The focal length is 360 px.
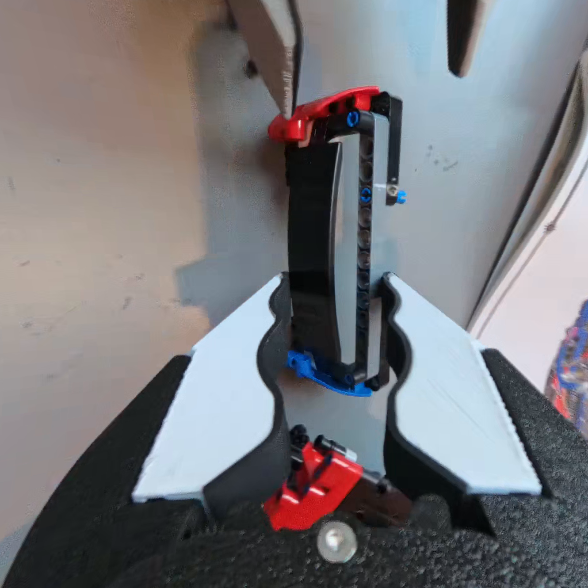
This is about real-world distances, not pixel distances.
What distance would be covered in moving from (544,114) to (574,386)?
16.2 cm

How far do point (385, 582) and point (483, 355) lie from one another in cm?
6.1

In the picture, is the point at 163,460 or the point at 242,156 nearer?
the point at 163,460

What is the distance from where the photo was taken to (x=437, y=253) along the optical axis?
17.6cm

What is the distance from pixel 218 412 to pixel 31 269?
123mm

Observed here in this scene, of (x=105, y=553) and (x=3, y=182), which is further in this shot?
(x=3, y=182)

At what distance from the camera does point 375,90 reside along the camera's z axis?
126 millimetres

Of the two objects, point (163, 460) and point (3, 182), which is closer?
point (163, 460)

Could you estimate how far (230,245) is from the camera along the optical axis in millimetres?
164

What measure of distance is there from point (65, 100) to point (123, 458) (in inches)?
5.39

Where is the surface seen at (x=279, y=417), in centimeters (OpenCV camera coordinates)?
(-0.2, 2.6, 7.5)

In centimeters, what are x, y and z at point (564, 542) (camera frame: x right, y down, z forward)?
(4.2, 3.9, 4.8)

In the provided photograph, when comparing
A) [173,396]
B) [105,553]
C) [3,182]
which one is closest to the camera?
[105,553]

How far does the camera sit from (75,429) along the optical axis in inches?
6.84

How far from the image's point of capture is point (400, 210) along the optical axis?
169mm

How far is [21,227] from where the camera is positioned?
6.07 inches

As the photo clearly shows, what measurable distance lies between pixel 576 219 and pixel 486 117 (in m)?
0.065

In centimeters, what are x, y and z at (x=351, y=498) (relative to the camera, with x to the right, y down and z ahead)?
(2.6, 8.8, 14.7)

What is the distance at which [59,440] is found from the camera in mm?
174

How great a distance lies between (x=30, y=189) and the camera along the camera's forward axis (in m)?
0.152

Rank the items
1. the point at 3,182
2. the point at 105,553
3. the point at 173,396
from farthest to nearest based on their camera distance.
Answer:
the point at 3,182 > the point at 173,396 > the point at 105,553

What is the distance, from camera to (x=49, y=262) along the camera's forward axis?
158 mm

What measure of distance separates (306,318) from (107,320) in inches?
3.40
